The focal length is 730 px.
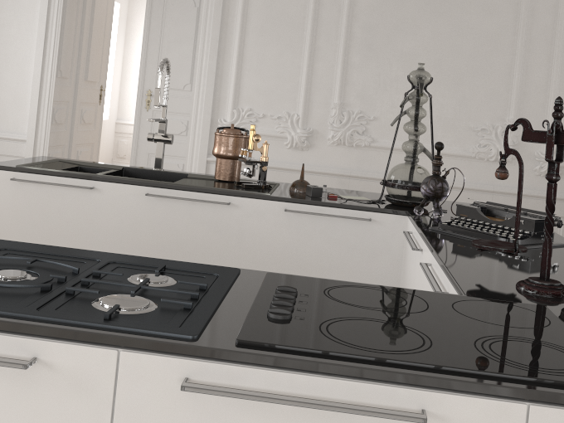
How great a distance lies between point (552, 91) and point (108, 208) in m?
4.03

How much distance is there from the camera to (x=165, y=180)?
3747 millimetres

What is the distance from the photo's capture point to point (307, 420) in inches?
46.6

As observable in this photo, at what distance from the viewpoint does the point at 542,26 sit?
228 inches

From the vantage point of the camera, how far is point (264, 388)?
118cm

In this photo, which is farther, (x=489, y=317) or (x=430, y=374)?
(x=489, y=317)

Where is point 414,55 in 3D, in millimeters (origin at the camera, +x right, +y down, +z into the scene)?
(1089, -1272, 5916)

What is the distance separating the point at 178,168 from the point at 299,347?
5666 mm

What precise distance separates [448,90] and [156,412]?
5149 mm

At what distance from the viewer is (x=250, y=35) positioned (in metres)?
6.00

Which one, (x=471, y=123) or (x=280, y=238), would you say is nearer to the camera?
(x=280, y=238)

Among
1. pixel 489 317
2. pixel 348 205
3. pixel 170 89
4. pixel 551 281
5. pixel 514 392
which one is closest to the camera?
pixel 514 392

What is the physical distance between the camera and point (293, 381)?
118cm

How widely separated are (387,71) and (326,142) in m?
0.77

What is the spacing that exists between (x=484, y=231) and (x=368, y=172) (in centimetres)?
354

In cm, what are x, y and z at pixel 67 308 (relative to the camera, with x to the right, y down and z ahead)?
(-37, 17, 131)

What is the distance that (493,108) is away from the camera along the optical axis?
19.4 ft

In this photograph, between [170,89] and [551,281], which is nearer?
[551,281]

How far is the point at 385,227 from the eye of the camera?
3.18 m

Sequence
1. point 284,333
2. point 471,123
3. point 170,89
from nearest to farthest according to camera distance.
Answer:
point 284,333 < point 471,123 < point 170,89

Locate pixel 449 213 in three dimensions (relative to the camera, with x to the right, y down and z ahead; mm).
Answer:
(734, 7, 3238)

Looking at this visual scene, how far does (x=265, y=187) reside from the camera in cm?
347

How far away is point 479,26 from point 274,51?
1.69 meters
